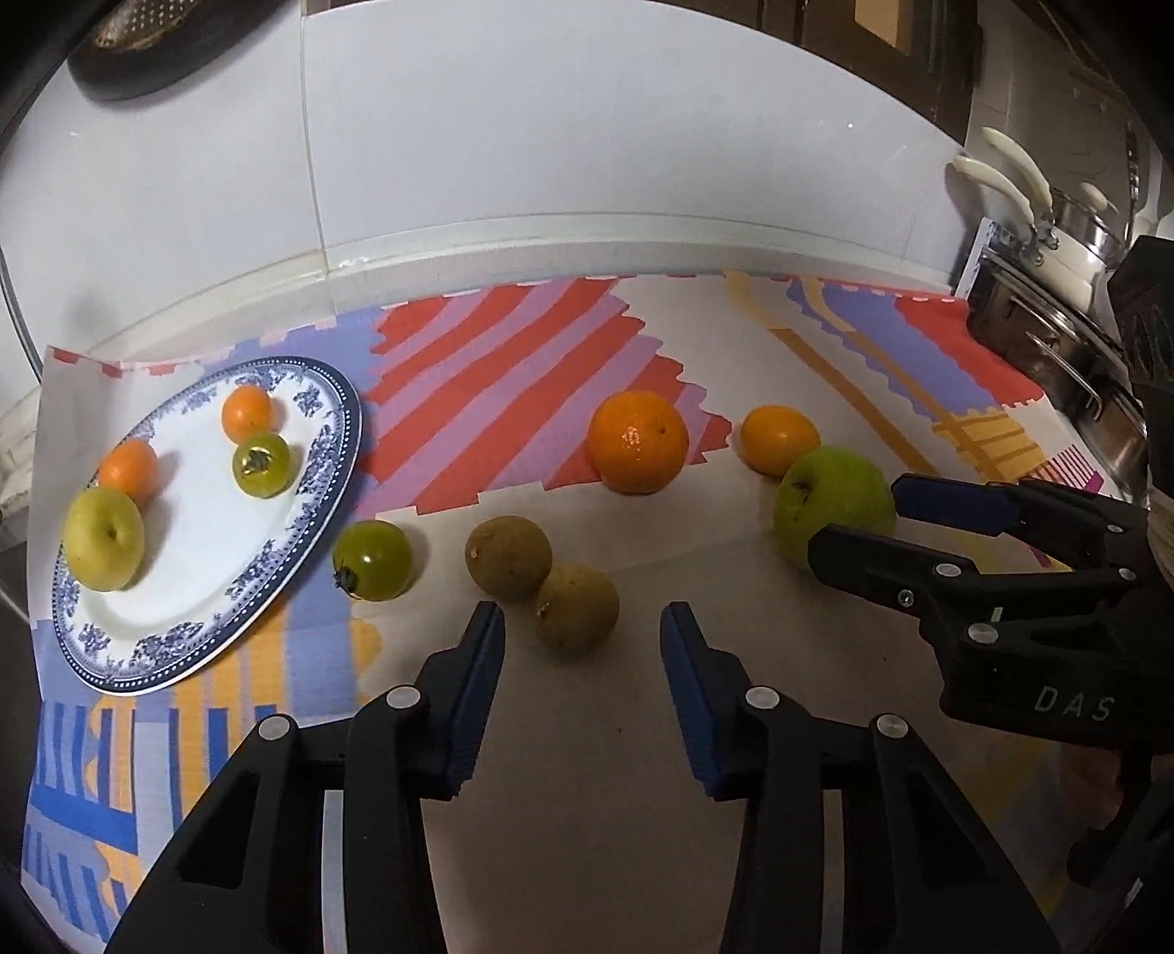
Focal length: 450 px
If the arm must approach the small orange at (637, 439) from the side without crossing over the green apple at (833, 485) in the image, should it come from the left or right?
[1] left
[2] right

1

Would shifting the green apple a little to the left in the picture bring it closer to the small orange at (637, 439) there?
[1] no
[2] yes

2

